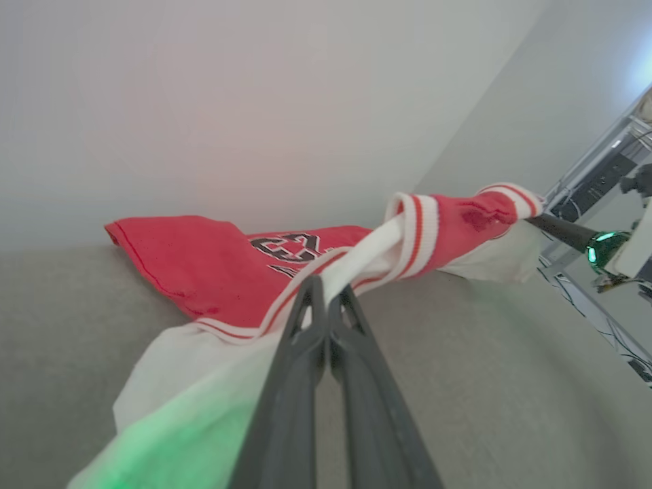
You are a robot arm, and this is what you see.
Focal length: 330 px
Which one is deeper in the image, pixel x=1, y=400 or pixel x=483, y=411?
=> pixel x=483, y=411
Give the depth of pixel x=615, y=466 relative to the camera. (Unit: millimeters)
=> 351
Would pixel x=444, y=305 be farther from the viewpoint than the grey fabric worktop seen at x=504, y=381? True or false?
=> True
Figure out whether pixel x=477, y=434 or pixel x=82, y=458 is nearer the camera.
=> pixel x=82, y=458
